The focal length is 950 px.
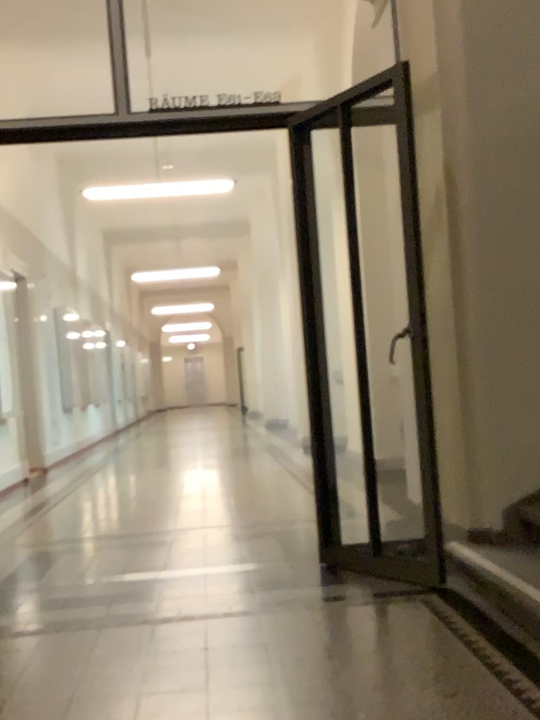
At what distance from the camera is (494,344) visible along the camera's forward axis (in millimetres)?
4048

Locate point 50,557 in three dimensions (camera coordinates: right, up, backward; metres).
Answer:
(-1.11, -1.00, -4.78)

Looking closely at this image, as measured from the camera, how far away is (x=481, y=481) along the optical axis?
408 centimetres

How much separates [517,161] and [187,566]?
231cm

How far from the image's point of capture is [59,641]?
11.0 ft

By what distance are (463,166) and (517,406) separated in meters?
1.03

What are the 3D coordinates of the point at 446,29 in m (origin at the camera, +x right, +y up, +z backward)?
(0.75, 1.41, -4.12)

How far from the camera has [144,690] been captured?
2.77 meters

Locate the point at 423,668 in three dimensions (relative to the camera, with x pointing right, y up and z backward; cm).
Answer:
(46, -92, -281)

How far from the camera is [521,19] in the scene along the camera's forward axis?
4068 millimetres

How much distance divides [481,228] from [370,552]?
1493 millimetres

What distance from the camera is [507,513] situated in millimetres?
4063

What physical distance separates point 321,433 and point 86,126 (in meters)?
1.85

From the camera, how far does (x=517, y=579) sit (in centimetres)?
316

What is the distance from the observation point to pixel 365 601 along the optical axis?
363 centimetres

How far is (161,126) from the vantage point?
4594 millimetres
